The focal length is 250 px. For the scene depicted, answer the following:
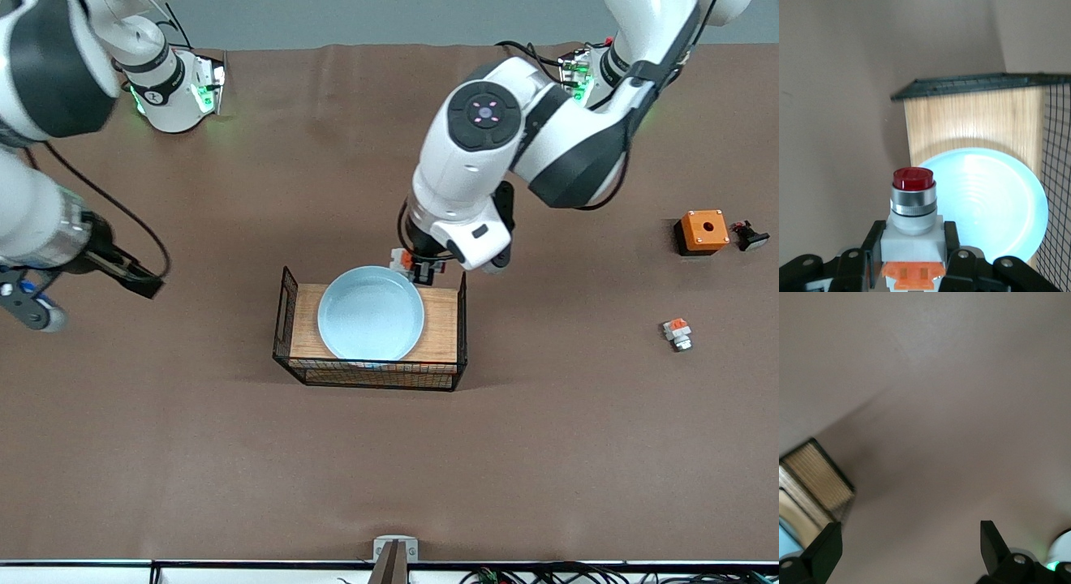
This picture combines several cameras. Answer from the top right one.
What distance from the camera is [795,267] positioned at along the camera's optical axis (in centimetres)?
10.5

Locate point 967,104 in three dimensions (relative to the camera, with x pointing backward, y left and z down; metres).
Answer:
(-0.267, -0.047, -0.045)

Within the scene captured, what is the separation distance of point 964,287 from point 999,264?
0.03 metres

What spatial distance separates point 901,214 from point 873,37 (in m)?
0.34

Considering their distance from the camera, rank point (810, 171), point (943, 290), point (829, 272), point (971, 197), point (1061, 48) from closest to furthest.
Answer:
point (943, 290)
point (829, 272)
point (971, 197)
point (1061, 48)
point (810, 171)

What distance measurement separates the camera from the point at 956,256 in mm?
115

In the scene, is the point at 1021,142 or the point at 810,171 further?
the point at 810,171

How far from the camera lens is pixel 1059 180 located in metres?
0.46

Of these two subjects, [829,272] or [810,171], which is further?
[810,171]

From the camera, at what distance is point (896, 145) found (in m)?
0.45

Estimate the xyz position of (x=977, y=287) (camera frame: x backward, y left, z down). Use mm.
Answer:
(-104, -23, 61)

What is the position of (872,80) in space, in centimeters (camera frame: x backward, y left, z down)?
(-41.6, 8.7, -11.1)

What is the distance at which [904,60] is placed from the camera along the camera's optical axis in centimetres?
40.7

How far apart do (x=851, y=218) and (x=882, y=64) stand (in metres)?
0.30

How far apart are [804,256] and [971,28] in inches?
15.29

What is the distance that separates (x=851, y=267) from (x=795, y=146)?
0.41m

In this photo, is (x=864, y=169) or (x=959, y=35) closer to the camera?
(x=959, y=35)

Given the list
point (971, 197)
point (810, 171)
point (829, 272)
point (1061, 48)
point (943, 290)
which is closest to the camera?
point (943, 290)

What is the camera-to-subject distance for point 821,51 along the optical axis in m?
0.41

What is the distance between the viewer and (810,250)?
51.3cm

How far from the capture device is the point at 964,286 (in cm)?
8.7

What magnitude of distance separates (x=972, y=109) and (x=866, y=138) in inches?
9.30

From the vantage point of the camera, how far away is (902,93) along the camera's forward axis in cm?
19.8
